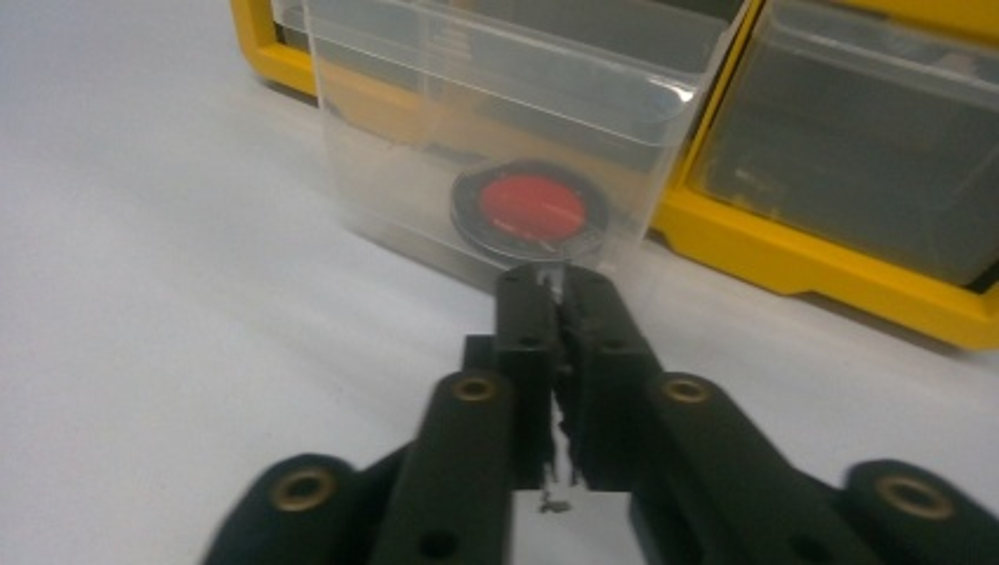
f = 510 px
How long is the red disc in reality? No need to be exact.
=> Roughly 0.03 m.
